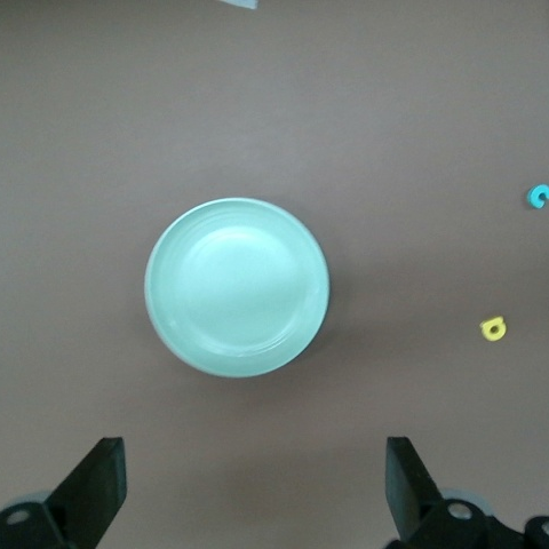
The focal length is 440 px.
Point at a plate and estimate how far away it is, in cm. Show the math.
Position in the image: (237, 280)
Edges: (145, 287), (328, 287)
Size in pixels = 328 - 145 = 183 px
Actual size ≈ 19.8 cm
Depth = focal length · actual size / size in pixels = 440 · 19.8 / 183 = 47.6 cm
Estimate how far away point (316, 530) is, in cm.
54.9
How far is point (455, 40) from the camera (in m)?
0.47
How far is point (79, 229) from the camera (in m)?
0.49
